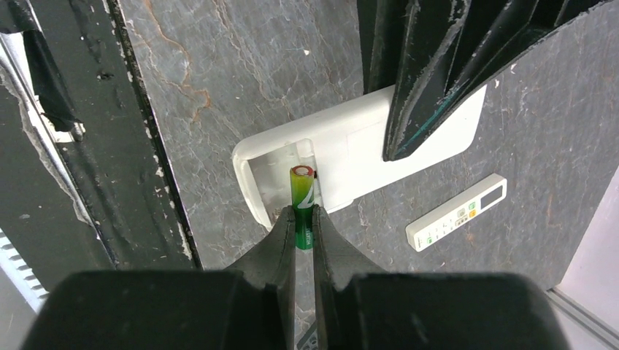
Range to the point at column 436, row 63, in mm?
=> Roughly 111 millimetres.
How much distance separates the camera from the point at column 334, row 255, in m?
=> Roughly 0.086 metres.
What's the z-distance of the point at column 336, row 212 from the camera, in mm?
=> Roughly 345 millimetres.
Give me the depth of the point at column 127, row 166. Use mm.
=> Roughly 240 millimetres.
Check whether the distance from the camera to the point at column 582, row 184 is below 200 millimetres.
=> No.
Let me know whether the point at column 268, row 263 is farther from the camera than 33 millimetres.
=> Yes.
